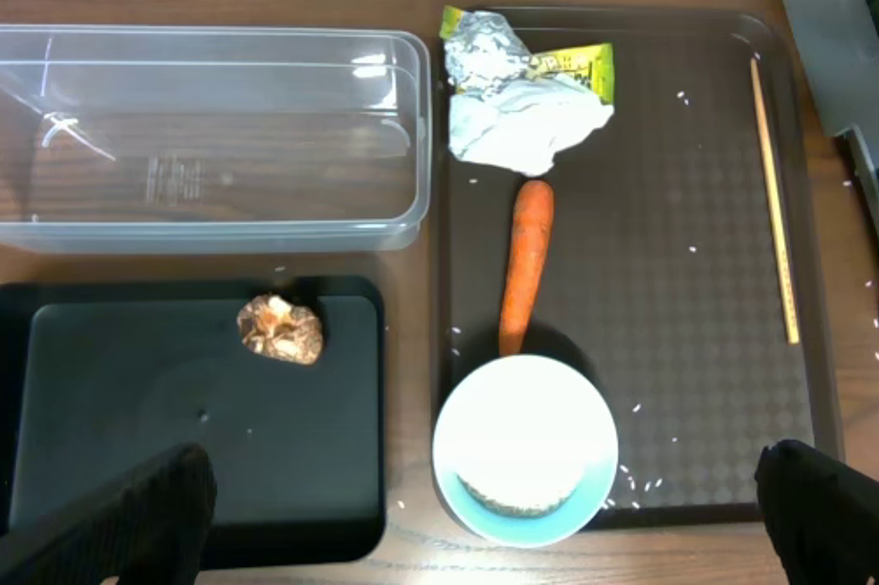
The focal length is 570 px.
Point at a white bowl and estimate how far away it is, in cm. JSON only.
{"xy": [526, 386], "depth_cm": 38.3}
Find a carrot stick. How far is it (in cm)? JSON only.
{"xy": [533, 214], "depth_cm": 41.8}
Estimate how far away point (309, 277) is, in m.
0.421
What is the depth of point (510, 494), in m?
0.390
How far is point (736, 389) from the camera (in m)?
0.429
